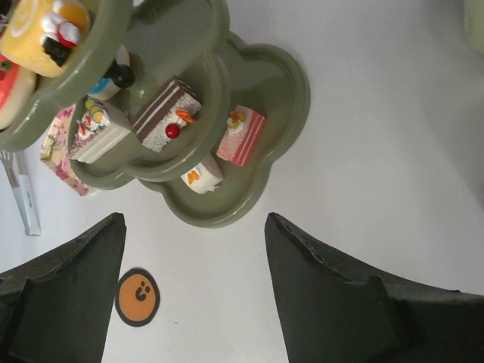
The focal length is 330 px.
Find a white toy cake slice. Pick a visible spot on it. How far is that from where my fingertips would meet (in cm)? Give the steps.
Where the fingertips would meet: pixel (195, 218), depth ≈ 14.9 cm
White toy cake slice: pixel (203, 178), depth ≈ 39.7 cm
Forward = object depth − fingertip depth = 39.7 − 14.9 = 24.8 cm
Right of the fingertips ≈ 0.8 cm
Down from the fingertips ≈ -2.1 cm
Total distance = √(forward² + right² + down²) = √(24.8² + 0.8² + (-2.1)²) = 24.9 cm
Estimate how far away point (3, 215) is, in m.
0.763
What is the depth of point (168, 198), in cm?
45.7
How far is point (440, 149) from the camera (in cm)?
29.4
